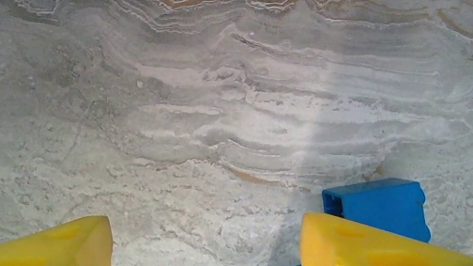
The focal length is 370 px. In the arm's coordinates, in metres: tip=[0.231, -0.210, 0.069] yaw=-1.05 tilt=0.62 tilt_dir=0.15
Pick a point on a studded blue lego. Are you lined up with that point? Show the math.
Studded blue lego: pixel (387, 204)
Going straight down, the gripper lands at: (169, 201)
Error right in the image ≈ 0.089 m
Error up in the image ≈ -0.002 m
Image right, in the arm's axes = (cos(yaw), sin(yaw)) = (cos(-1.05), sin(-1.05)) = (0.498, -0.867)
Image up, in the arm's axes = (-sin(yaw), cos(yaw)) = (0.867, 0.498)
Move = error right * image right + error up * image up = 0.089 * (0.498, -0.867) + (-0.002) * (0.867, 0.498) = (0.043, -0.078) m
Goal = tip + move = (0.231, -0.210) + (0.043, -0.078) = (0.274, -0.288) m
Length of the move = sqrt(0.043^2 + (-0.078)^2) = 0.089 m
Lined up (within 0.02 m)? 0.089 >= 0.02, so no
